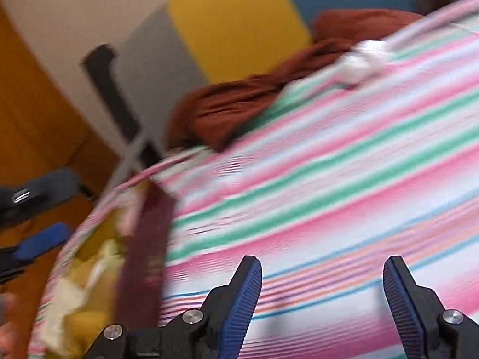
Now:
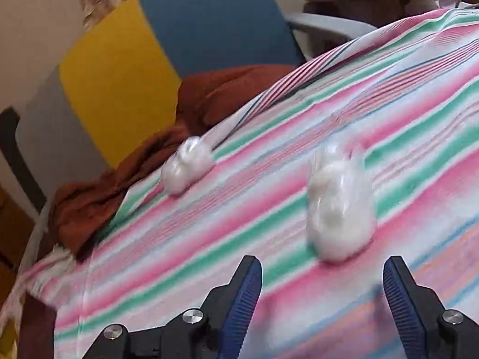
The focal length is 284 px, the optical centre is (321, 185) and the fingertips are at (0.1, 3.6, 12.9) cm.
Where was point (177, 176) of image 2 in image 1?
[358, 67]
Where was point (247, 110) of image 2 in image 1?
[410, 31]
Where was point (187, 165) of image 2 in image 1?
[369, 59]
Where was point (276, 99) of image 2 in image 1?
[433, 26]
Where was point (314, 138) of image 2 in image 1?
out of view
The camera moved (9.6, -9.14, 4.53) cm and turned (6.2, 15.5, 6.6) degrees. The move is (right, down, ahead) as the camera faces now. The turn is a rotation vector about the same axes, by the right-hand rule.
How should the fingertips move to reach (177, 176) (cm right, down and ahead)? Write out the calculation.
In image 1: (358, 67)
Lens distortion: too large to triangulate
Depth by eye ~ 27.4 cm
Right of the camera ~ -15.3 cm
Down from the camera ~ -1.0 cm
From the fingertips = (right, down, depth) - fingertips = (-15.3, -1.0, 27.4) - (0.1, 3.6, 12.9) = (-15.4, -4.6, 14.5) cm
Between the fingers? no
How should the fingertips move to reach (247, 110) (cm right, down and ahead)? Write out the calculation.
In image 1: (410, 31)
Lens distortion: too large to triangulate
Depth by eye ~ 32.7 cm
Right of the camera ~ -8.9 cm
Down from the camera ~ -9.1 cm
From the fingertips = (right, down, depth) - fingertips = (-8.9, -9.1, 32.7) - (0.1, 3.6, 12.9) = (-9.0, -12.7, 19.8) cm
Between the fingers? no
